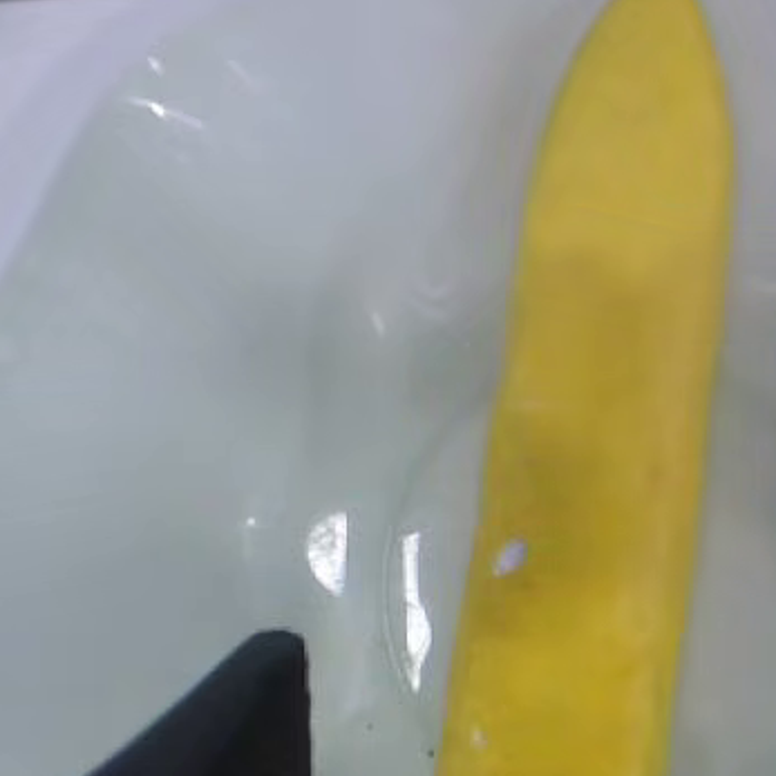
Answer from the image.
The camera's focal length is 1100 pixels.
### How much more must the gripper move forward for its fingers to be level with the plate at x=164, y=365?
3.1 inches.

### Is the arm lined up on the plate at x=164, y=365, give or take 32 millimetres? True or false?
False.

